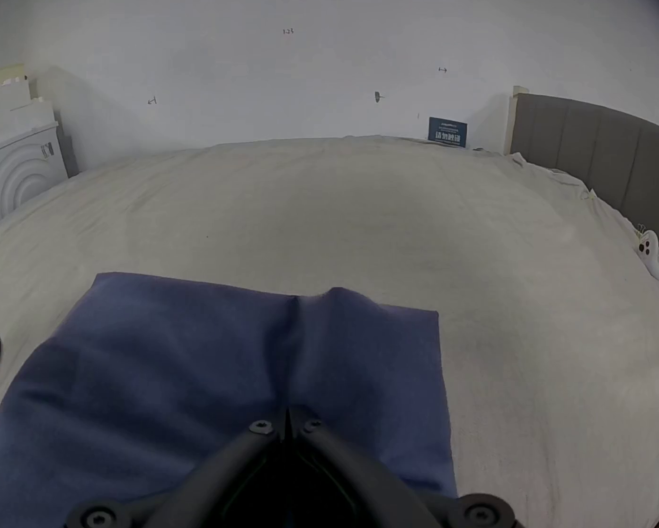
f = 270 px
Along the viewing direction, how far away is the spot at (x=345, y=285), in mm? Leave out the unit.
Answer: 205
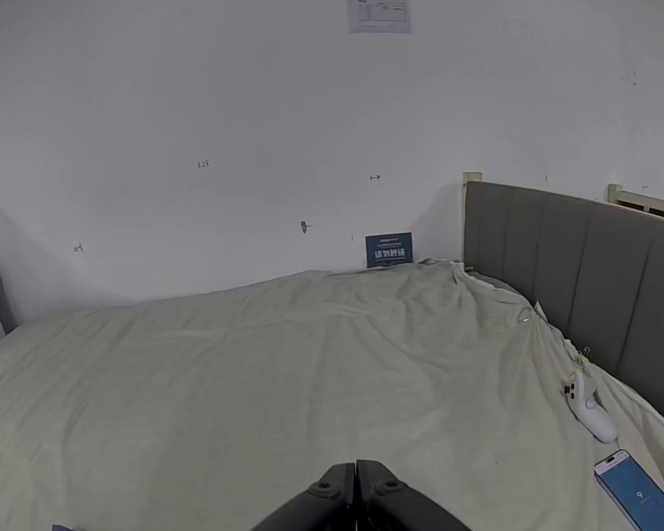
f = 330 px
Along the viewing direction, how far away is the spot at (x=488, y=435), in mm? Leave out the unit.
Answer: 395
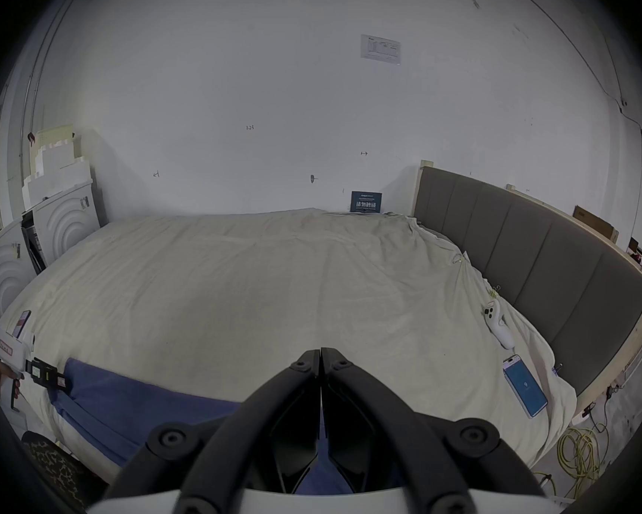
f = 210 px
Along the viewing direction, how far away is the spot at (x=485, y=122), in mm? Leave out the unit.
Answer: 912
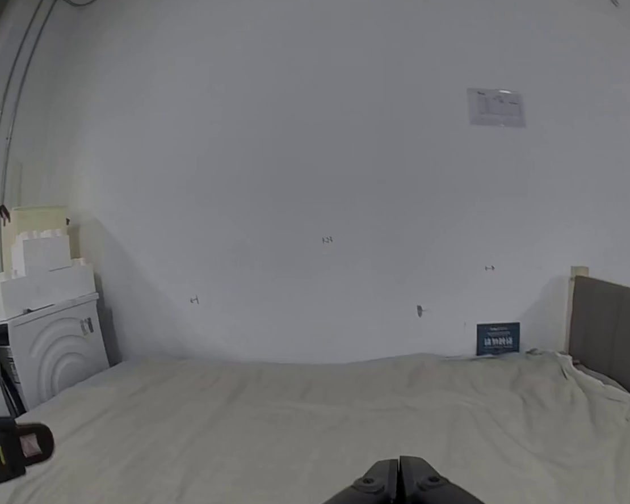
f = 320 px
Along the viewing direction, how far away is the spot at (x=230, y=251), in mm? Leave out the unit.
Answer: 1364
